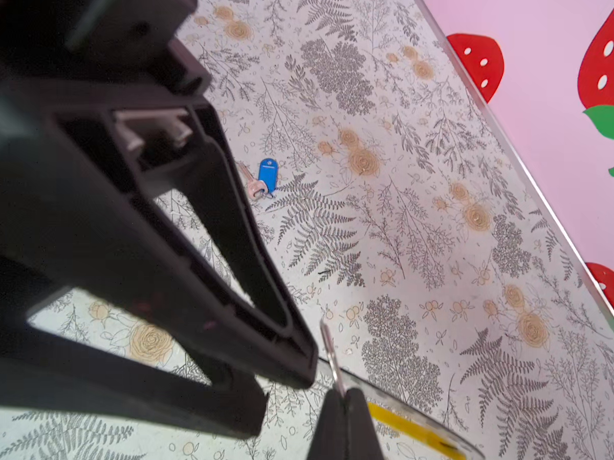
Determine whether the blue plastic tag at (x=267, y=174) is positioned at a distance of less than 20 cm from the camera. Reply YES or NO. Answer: NO
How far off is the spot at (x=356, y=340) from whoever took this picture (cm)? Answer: 37.4 cm
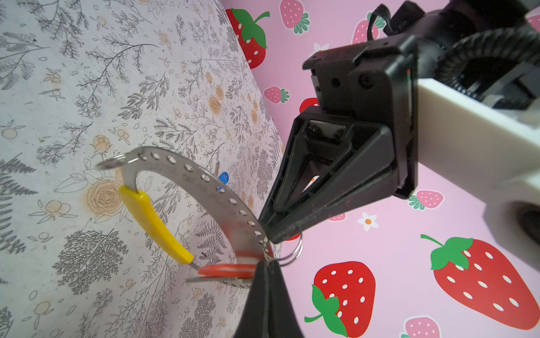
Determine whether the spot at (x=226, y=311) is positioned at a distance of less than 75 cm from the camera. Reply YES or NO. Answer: YES
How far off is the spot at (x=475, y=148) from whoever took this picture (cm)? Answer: 8.7 cm
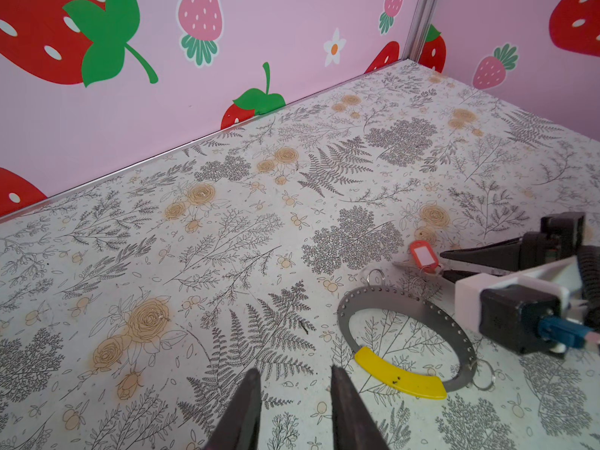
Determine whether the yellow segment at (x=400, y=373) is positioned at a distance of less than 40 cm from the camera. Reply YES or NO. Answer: YES
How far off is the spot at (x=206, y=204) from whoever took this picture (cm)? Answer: 35.1 cm
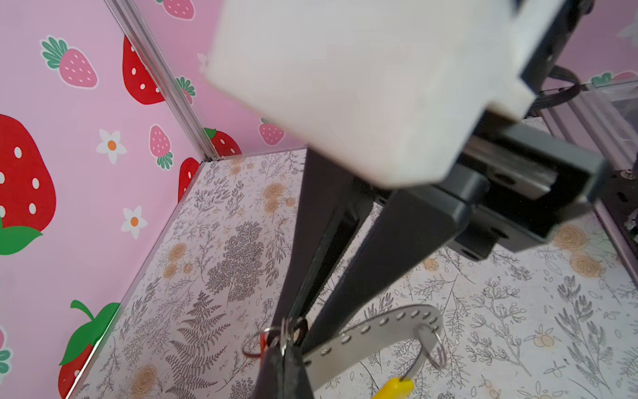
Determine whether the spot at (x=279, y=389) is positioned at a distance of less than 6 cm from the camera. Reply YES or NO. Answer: NO
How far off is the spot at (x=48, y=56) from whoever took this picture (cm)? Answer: 45.1 cm
